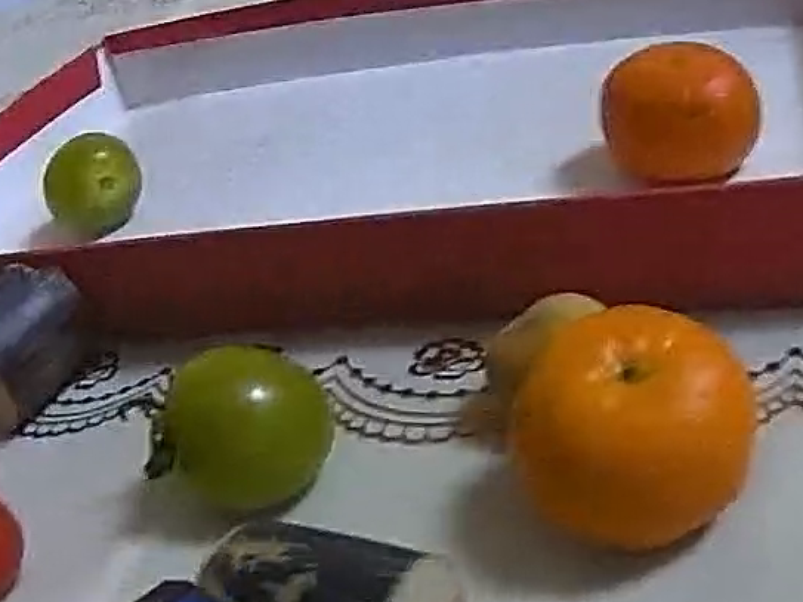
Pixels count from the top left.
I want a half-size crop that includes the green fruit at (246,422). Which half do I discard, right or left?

Right

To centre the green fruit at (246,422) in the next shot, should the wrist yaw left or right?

Left

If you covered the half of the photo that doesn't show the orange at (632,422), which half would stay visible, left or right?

Right

